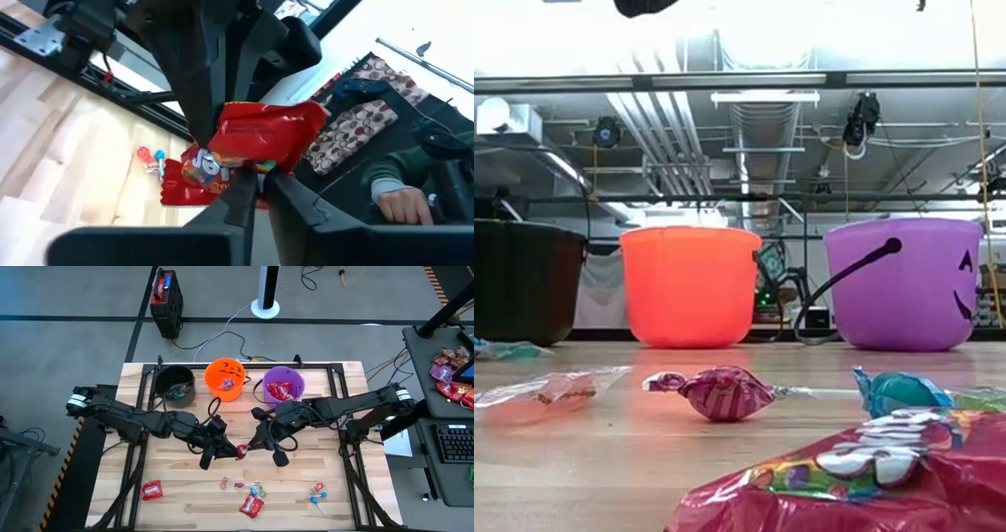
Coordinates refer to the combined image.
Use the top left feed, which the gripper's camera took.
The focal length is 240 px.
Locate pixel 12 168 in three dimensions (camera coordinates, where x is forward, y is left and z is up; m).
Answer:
(0.316, 0.301, -0.044)

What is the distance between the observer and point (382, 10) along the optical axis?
133.09 inches

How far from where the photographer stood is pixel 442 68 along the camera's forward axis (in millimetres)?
2813

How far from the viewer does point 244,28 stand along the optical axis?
12.8 cm

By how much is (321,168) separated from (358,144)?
1.378 ft

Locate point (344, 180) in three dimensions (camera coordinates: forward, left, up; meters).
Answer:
(2.267, -1.002, -0.431)

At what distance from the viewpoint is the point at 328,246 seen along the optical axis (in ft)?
0.151

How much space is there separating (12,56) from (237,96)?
0.531 metres

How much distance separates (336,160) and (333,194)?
33.3cm

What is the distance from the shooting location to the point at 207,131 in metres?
0.110

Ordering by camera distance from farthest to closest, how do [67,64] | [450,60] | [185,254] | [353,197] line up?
[450,60] → [353,197] → [67,64] → [185,254]

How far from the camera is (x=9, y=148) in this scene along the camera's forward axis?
1.078ft

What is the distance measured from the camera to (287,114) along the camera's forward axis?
0.098 metres

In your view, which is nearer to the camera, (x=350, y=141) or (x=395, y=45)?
(x=350, y=141)

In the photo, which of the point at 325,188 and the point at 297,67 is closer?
the point at 297,67

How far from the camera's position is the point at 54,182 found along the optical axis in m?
0.340

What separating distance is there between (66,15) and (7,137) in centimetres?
23.3
